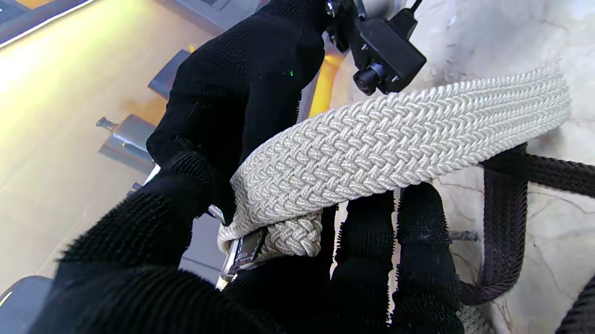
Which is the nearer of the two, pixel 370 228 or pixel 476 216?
pixel 370 228

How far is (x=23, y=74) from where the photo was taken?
0.412 m

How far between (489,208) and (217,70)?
0.225m

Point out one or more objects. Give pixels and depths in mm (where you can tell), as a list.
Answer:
- metal buckle (241, 253)
- belt (395, 138): 81 mm

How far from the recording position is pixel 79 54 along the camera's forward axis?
48.0cm

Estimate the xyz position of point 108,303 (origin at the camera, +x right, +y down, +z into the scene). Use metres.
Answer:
(-0.031, 0.022, 0.042)

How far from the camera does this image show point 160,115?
503mm

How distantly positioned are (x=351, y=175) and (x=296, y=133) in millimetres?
23

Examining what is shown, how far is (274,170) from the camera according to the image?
0.089 m

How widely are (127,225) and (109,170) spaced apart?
0.437 meters

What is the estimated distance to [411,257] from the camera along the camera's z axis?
0.101 meters

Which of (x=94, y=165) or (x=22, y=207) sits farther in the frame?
(x=94, y=165)

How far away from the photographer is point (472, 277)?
0.646ft

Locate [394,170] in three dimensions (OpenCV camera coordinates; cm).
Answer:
(3.4, -0.2, 8.3)

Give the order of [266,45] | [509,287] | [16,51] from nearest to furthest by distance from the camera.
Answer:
[266,45] → [509,287] → [16,51]

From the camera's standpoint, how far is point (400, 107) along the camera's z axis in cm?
8.2

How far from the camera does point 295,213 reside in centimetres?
9.0

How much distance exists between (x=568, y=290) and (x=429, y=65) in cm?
32.3
